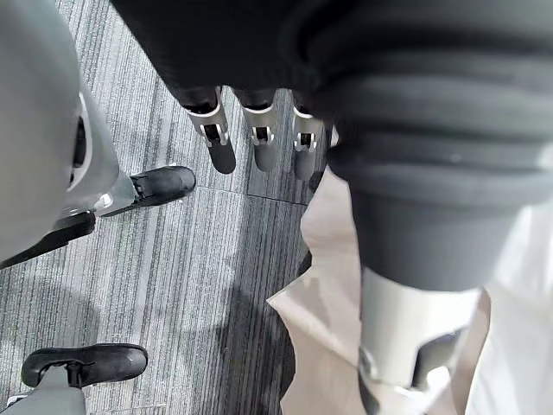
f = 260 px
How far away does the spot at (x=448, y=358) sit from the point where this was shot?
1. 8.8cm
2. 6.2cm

2

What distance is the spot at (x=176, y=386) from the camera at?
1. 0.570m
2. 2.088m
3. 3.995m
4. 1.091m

1

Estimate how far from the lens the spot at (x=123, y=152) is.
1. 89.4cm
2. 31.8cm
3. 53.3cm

3

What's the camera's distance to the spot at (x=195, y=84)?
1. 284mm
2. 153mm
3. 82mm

3

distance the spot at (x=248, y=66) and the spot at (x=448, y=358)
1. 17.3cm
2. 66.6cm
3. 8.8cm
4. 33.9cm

3

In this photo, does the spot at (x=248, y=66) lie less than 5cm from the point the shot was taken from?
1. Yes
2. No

2

